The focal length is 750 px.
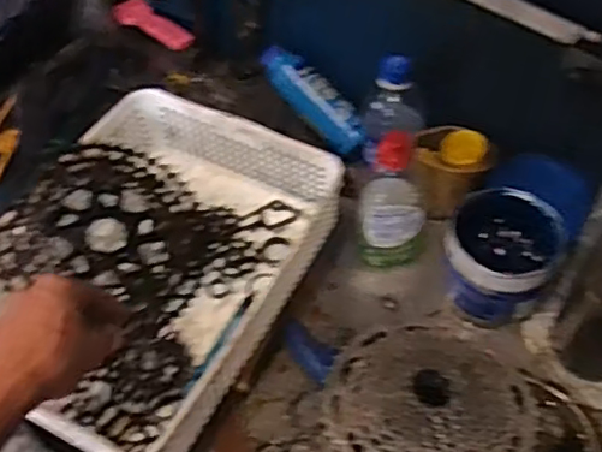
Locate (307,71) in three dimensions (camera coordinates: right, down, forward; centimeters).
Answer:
(0.7, -17.5, 84.0)

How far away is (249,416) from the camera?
2.151 ft

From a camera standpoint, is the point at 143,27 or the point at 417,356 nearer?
the point at 417,356

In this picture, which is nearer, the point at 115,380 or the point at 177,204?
the point at 115,380

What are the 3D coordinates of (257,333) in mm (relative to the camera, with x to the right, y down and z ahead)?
(-38, 94, 652)

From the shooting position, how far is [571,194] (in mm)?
714

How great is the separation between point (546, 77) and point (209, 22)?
420mm

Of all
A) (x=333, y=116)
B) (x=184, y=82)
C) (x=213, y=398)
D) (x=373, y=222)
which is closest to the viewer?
(x=213, y=398)

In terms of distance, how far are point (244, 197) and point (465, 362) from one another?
0.925 feet

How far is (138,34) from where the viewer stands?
0.992 meters

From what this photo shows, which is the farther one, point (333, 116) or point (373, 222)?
point (333, 116)

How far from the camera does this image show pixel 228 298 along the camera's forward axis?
70.3cm

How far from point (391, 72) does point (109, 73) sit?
40.7cm

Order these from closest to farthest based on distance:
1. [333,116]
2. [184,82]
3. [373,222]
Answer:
[373,222], [333,116], [184,82]

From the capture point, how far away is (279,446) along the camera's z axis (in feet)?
2.081

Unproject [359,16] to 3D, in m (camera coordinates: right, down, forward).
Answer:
(0.064, -0.230, 0.812)

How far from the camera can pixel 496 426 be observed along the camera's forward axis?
0.610m

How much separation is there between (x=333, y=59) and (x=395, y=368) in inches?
14.82

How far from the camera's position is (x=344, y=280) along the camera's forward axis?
2.544 ft

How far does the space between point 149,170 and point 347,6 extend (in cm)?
28.4

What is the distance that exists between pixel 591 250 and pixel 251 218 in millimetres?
325

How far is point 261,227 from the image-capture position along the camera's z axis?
29.54 inches

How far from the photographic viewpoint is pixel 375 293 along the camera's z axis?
753mm
